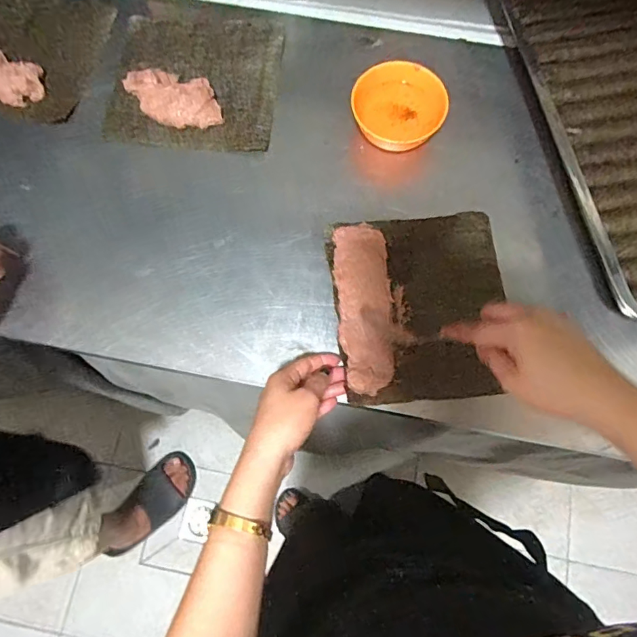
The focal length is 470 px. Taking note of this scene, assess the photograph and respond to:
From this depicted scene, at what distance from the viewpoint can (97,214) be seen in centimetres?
54.7

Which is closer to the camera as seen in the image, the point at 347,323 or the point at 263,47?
the point at 347,323

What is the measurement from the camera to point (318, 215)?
53.9 centimetres

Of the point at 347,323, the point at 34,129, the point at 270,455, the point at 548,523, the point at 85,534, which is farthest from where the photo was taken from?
the point at 548,523

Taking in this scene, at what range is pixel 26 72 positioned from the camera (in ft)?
1.851

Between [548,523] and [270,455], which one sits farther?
[548,523]

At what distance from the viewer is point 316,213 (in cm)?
54.0

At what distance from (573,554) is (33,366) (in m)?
1.395

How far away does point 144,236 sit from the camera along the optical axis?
539 millimetres

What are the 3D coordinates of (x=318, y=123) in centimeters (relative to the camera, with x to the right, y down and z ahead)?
(0.0, -23.5, 56.9)

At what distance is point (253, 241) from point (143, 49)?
1.023 ft

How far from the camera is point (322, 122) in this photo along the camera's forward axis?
0.569m

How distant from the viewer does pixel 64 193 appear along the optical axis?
21.79 inches

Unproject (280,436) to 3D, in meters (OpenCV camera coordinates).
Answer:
(-0.030, 0.093, 0.372)

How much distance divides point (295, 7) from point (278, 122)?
0.178m

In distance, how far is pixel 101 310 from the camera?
513 mm

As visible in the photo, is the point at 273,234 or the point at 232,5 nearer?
the point at 273,234

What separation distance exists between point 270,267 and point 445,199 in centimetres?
22.2

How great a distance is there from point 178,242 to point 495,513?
1.111 meters

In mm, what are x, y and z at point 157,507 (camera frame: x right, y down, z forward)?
(-411, 482, 1203)

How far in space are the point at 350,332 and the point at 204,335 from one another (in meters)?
0.155

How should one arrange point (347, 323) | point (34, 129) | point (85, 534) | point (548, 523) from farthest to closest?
point (548, 523), point (85, 534), point (34, 129), point (347, 323)

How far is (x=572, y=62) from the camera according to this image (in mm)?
569
